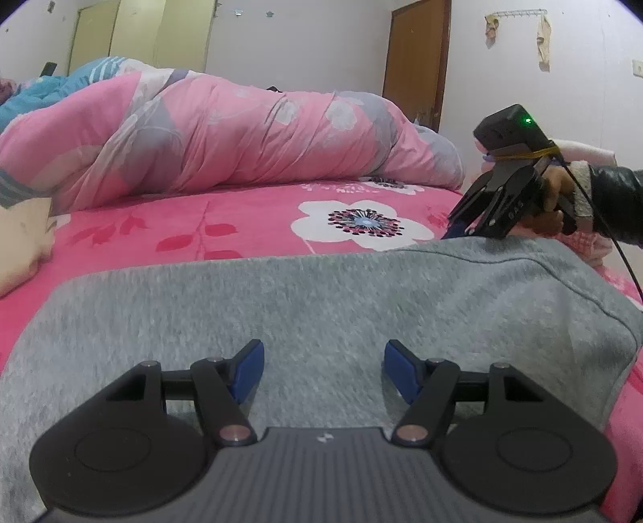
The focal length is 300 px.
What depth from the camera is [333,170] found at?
2.287ft

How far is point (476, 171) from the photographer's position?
1592mm

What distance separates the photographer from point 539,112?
109.6 centimetres

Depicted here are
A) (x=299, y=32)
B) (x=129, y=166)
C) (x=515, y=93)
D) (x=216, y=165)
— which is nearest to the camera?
(x=129, y=166)

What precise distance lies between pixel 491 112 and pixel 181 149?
1.743 m

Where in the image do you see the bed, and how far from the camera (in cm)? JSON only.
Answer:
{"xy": [249, 225], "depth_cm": 41.1}

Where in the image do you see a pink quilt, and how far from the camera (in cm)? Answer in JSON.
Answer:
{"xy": [225, 137], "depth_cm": 49.4}

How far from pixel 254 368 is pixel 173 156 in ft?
1.573

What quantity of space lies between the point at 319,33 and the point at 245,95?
2.229 meters

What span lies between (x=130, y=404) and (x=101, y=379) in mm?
82

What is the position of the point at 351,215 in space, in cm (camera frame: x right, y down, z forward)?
(4.6, -10.2, 49.6)

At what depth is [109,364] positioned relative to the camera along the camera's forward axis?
0.124m

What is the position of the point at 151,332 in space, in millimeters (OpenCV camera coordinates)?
(-101, 32, 153)

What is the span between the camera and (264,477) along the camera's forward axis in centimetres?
4.6

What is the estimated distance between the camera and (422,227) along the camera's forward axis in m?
0.504

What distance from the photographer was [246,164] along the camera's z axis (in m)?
0.556

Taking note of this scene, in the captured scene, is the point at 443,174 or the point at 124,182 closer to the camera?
the point at 124,182

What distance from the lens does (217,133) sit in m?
0.483
